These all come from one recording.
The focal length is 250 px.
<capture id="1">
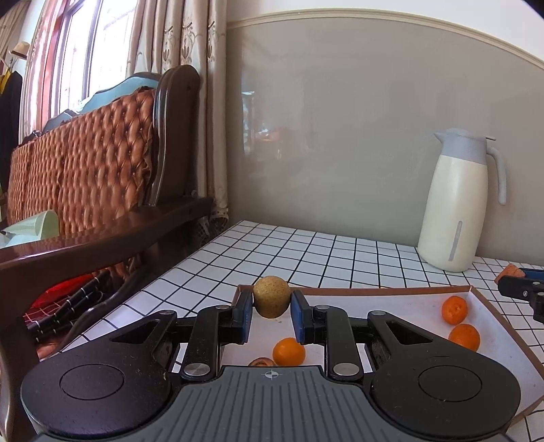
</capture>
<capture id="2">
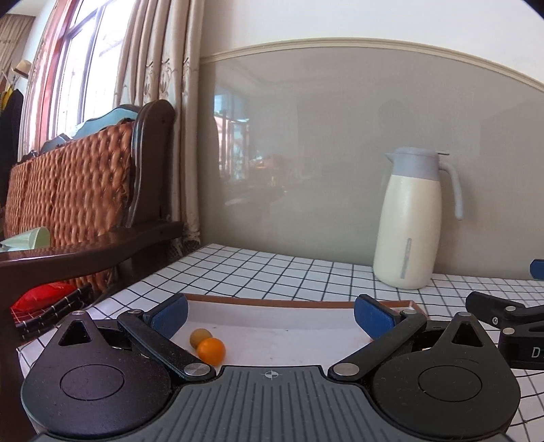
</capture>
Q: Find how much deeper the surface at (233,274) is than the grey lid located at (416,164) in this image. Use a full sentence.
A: The surface at (233,274) is farther from the camera than the grey lid located at (416,164) by 10.4 cm.
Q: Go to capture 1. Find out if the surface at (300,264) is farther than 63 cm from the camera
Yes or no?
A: No
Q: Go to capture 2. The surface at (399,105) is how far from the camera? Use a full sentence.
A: From where the picture was taken, the surface at (399,105) is about 48.4 cm away.
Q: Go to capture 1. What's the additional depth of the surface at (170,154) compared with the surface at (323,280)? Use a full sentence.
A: Relative to the camera, the surface at (170,154) is deeper than the surface at (323,280) by 12.3 cm.
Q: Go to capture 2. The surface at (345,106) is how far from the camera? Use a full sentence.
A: Along the camera's viewing axis, the surface at (345,106) is 53.1 cm out.
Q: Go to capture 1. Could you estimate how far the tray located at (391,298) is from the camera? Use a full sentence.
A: The distance between the camera and the tray located at (391,298) comes out to 28.3 cm.
